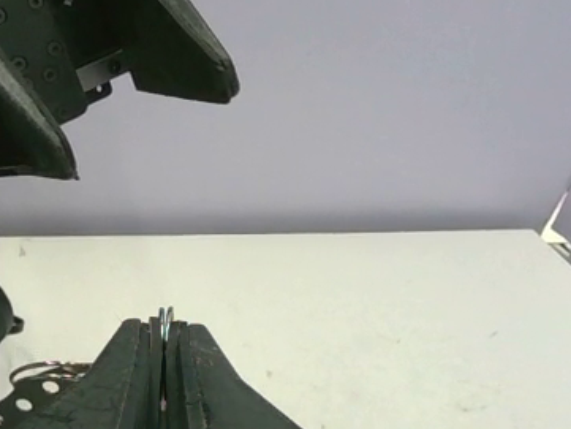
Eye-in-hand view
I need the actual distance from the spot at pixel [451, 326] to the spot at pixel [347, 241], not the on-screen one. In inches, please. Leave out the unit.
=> 6.6
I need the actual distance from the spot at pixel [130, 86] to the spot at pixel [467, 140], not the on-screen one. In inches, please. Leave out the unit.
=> 16.7
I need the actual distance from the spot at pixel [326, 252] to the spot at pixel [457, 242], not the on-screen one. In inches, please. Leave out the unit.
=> 7.5
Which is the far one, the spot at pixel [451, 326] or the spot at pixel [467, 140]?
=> spot at pixel [467, 140]
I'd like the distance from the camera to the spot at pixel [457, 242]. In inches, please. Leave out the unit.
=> 36.1
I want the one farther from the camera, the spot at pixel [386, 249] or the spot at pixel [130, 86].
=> spot at pixel [386, 249]
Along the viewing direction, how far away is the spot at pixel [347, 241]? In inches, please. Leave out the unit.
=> 33.9
